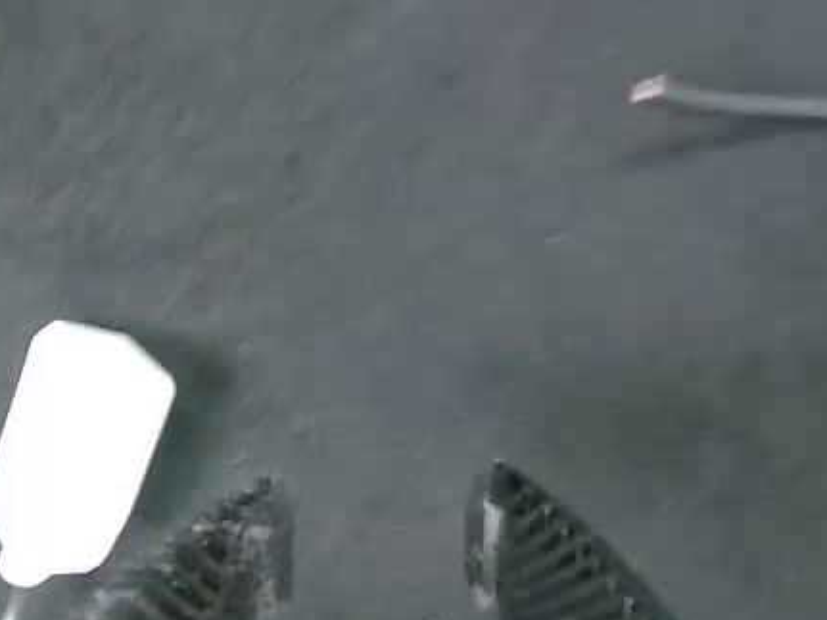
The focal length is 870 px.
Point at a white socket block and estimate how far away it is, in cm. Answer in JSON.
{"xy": [79, 444], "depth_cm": 20.3}
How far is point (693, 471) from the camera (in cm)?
22.3
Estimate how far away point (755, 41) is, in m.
0.193
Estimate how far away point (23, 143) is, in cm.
18.7
